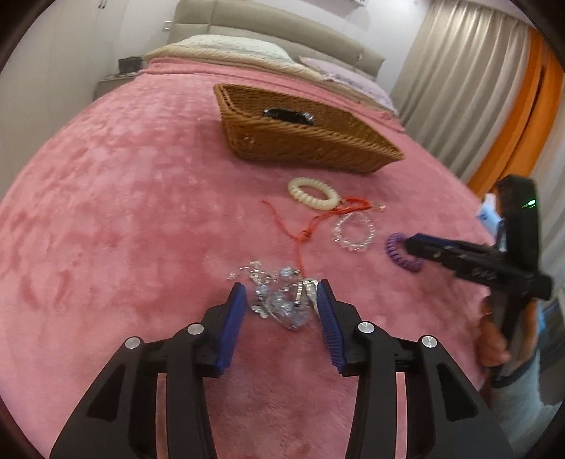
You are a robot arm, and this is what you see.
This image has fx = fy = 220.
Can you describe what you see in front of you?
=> I see a bed with a wicker basket, some bracelets or hair ties and a small pile of jewellery on it, with a person's hand holding a black gripper on the right.
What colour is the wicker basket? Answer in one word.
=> Brown
If you stretched a string from the pink blanket @ (123, 211) straight to the point at (367, 100), how long would it be (centimeters)? Just the number.
=> 158.1
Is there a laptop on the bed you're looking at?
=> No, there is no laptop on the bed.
